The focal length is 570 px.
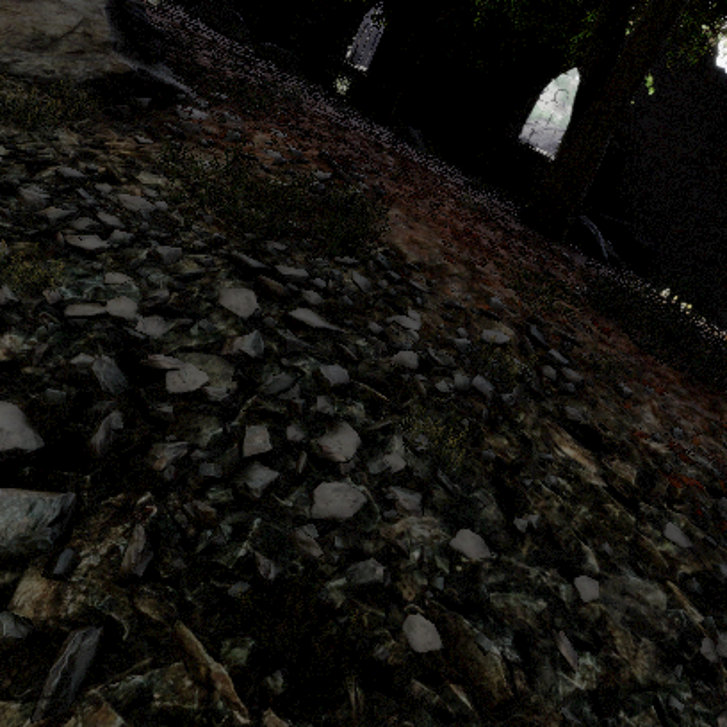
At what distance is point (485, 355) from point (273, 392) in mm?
1399

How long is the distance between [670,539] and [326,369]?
1.76m

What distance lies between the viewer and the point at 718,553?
2.60 m

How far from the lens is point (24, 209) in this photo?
2955mm

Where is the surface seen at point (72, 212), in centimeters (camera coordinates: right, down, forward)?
(-141, -75, 298)

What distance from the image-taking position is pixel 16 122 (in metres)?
3.67

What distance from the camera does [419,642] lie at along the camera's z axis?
5.90 feet

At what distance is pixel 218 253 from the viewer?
3.18m

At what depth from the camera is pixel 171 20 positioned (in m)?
7.83

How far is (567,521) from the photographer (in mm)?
2442

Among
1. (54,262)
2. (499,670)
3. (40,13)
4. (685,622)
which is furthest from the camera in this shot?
(40,13)

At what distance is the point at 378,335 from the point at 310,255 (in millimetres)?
793

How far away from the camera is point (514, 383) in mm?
3172

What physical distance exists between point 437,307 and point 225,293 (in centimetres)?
132

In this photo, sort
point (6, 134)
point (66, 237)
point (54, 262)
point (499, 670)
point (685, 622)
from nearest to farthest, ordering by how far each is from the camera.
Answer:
point (499, 670)
point (685, 622)
point (54, 262)
point (66, 237)
point (6, 134)

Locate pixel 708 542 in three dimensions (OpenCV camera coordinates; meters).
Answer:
(1.66, 0.86, 2.61)

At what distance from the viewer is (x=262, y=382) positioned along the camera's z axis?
251 centimetres

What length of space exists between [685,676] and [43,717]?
1966 millimetres

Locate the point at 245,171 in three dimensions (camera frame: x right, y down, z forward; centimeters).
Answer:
(-80, -134, 401)

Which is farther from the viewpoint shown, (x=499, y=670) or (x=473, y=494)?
(x=473, y=494)

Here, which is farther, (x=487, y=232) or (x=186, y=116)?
(x=487, y=232)

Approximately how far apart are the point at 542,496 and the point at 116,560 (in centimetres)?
167

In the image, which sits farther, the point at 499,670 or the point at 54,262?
the point at 54,262
